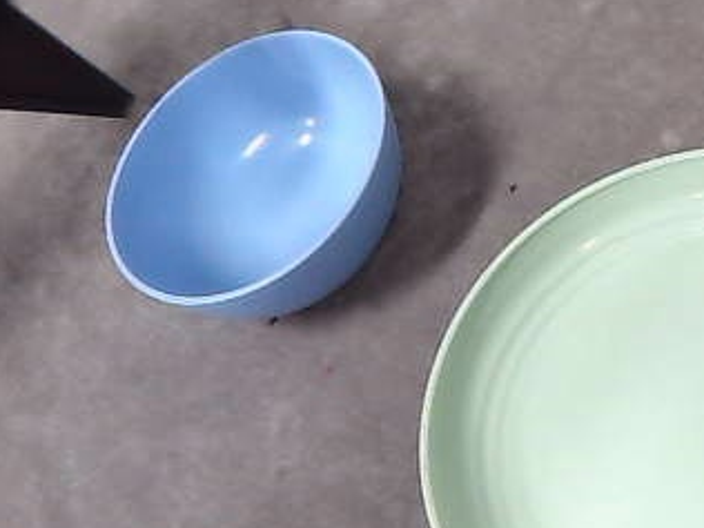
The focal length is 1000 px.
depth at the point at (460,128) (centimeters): 45.4
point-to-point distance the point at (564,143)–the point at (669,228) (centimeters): 7.3
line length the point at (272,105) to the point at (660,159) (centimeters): 19.3
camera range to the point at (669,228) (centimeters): 36.5
